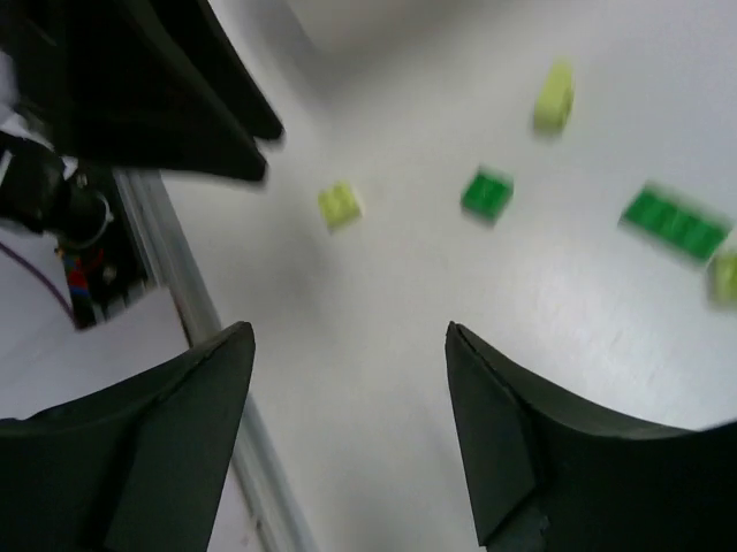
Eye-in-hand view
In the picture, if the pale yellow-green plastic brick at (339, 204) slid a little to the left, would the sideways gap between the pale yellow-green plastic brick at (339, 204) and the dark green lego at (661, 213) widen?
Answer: yes
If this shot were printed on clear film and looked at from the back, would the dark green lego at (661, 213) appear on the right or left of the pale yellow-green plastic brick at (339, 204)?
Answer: left
